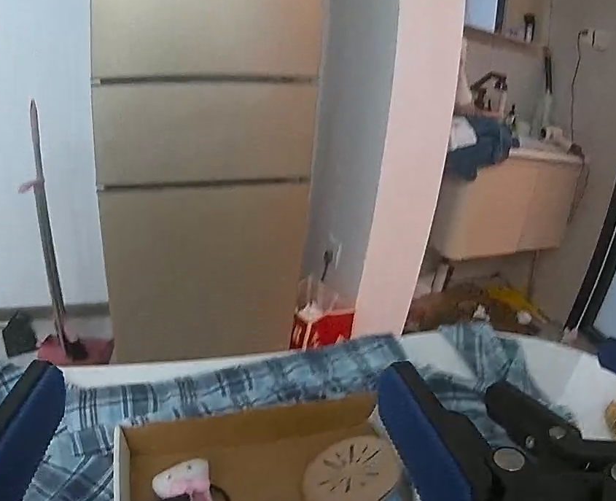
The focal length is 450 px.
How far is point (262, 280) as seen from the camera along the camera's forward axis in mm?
1205

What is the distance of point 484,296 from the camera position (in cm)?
216.8

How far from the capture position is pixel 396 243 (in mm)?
1435

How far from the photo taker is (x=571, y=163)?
1579 millimetres

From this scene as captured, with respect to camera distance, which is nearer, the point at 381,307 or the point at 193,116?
the point at 193,116

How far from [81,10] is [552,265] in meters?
2.294

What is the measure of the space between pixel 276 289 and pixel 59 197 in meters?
0.825

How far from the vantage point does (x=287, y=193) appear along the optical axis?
43.70 inches

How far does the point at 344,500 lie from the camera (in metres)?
0.295

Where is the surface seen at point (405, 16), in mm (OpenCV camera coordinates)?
(294, -633, 1099)

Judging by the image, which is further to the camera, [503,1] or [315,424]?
[503,1]

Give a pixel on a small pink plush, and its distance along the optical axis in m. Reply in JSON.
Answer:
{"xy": [182, 479], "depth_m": 0.295}

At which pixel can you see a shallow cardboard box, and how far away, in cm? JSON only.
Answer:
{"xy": [243, 420], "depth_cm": 35.6}

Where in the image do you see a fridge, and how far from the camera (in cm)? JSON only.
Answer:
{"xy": [208, 79], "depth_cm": 92.0}

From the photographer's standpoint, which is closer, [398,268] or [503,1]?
[398,268]

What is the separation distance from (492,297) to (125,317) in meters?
1.787

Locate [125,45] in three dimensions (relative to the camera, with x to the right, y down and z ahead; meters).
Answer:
(-0.369, -0.436, 0.817)

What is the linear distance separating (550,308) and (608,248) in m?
0.453

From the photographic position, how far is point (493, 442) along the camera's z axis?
1.268 ft

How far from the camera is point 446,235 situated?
1.556 m
